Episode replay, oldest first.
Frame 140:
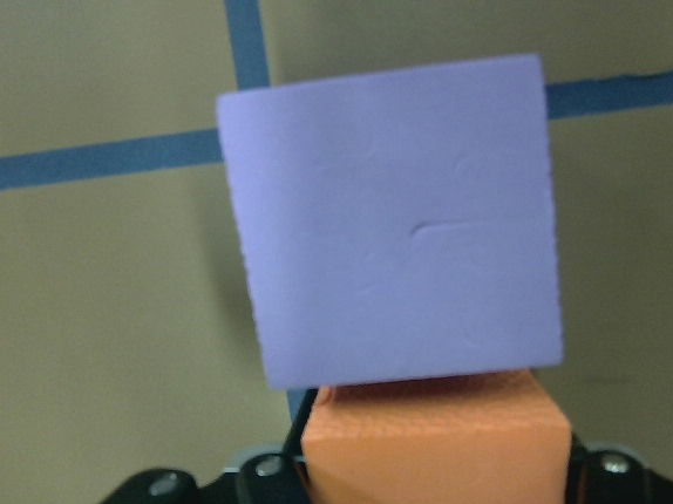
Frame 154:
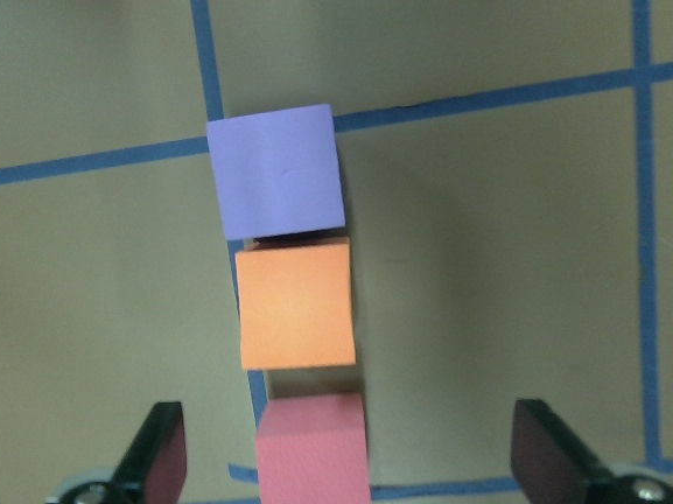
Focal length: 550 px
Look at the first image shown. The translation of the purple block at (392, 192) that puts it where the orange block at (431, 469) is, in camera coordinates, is 0.3in to the right, 2.2in down and 0.4in forward.
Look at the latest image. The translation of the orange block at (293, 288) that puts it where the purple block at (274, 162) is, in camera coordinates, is 0.3in to the left, 2.4in up and 0.5in back.
